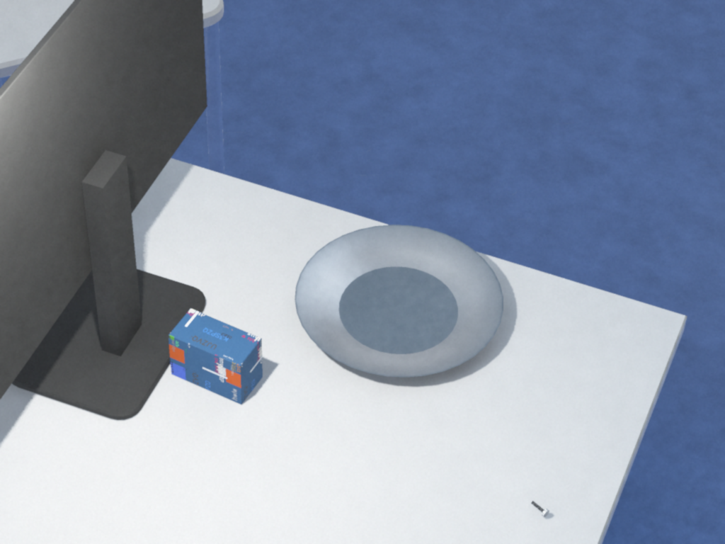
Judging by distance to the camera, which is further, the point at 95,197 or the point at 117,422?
the point at 117,422

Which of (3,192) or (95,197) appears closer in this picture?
(3,192)

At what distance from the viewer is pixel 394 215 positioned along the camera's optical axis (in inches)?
129.17

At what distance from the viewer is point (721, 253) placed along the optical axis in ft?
10.617

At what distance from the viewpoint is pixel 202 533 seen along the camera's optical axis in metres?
1.899

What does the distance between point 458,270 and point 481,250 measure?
1.061 meters

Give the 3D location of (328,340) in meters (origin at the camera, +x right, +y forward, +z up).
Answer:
(-0.041, 2.076, -0.081)

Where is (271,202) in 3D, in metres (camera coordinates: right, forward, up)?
(-0.117, 2.261, 0.089)

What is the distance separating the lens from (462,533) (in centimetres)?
190.8

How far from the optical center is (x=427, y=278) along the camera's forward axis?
216.9 centimetres

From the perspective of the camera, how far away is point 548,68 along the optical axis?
141.55 inches

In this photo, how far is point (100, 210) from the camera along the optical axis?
1890 mm

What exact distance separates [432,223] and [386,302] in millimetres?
1143

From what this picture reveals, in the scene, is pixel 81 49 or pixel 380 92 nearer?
pixel 81 49

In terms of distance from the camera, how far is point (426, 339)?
6.884 feet

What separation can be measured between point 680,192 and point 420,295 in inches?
52.15

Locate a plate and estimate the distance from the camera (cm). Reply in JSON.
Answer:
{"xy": [398, 300], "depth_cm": 214.1}

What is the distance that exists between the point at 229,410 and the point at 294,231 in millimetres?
301
